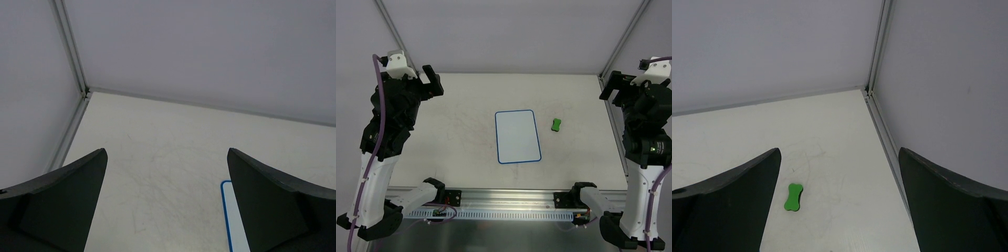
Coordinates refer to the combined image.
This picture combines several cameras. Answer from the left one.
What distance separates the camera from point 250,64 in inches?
25.62

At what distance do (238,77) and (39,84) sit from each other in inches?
23.57

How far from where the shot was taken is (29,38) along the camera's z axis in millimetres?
471

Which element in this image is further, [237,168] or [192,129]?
[192,129]

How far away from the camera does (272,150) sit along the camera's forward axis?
0.719 metres

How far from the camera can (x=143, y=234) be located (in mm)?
523

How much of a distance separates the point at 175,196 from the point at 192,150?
16.2 centimetres

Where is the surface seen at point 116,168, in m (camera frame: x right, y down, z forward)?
(-0.158, 0.118, 0.617)

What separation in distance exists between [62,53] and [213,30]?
45.9cm

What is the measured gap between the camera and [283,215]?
7.8 centimetres

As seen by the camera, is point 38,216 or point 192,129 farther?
point 192,129

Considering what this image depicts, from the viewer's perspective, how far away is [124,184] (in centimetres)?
59.2

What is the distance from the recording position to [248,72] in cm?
67.5

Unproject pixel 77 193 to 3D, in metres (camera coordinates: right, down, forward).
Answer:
(-0.046, 0.032, 0.103)

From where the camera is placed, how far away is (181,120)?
75.1 centimetres

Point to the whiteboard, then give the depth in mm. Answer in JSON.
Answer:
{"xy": [231, 226], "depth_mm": 558}

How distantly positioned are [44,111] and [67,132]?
0.426 ft

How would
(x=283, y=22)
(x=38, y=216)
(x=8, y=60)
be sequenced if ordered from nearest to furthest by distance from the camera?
(x=38, y=216) < (x=8, y=60) < (x=283, y=22)
